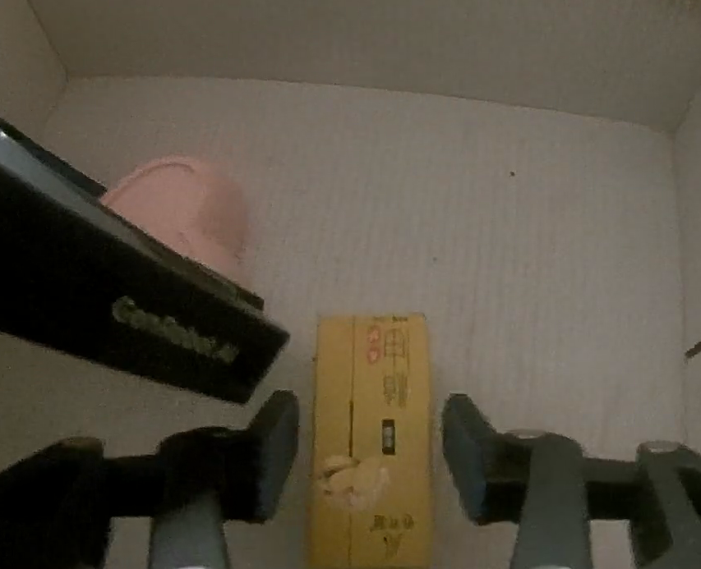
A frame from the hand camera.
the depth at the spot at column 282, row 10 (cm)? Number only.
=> 20.7
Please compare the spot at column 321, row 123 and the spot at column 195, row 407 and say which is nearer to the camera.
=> spot at column 195, row 407
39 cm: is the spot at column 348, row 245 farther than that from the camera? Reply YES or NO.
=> NO
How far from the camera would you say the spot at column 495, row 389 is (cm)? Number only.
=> 18.6
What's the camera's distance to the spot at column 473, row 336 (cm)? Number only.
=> 19.4
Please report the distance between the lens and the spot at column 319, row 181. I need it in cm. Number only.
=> 22.1
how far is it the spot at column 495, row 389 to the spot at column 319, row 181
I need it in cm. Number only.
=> 9.6
